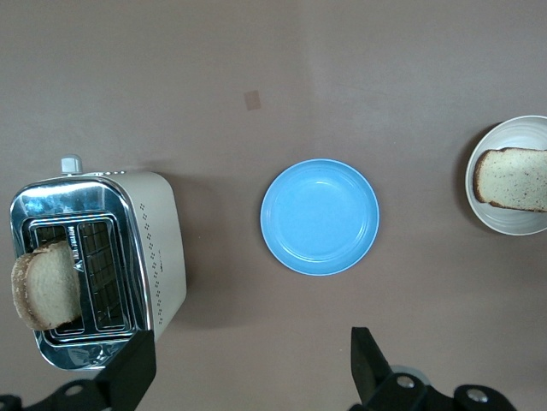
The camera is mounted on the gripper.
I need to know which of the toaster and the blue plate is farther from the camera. I think the blue plate.
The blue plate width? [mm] About 200 mm across.
